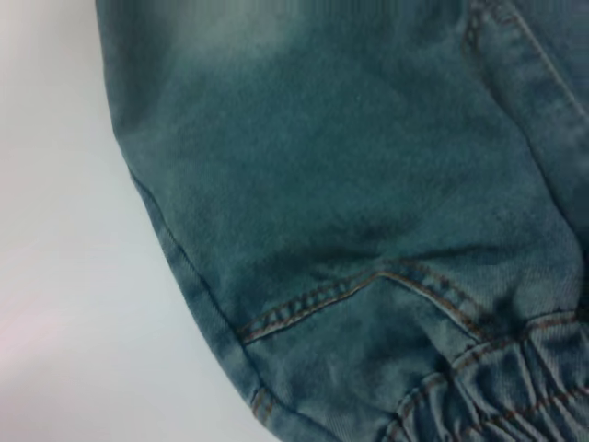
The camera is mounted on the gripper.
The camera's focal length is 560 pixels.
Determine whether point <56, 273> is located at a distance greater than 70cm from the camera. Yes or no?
no
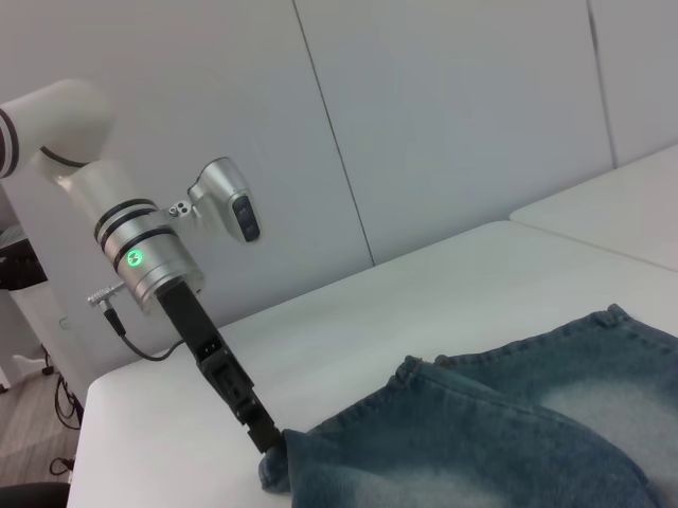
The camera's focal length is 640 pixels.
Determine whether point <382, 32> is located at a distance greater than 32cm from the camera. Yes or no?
yes
